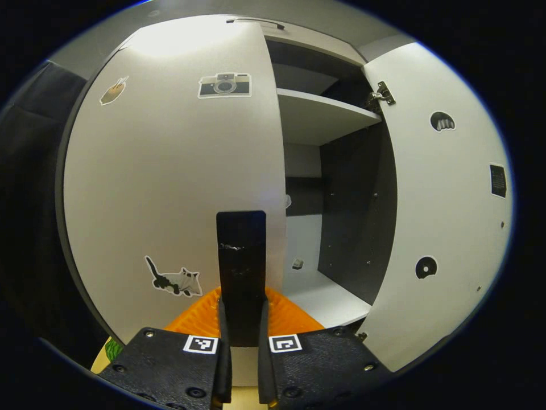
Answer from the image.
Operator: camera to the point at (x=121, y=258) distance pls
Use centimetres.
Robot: 13cm
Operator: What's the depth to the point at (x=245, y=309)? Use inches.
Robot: 4in
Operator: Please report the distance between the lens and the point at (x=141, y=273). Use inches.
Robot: 5in
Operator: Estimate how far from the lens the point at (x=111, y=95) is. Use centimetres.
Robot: 11cm
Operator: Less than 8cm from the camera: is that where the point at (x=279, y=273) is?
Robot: nope
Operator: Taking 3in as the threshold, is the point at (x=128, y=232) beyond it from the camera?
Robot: yep
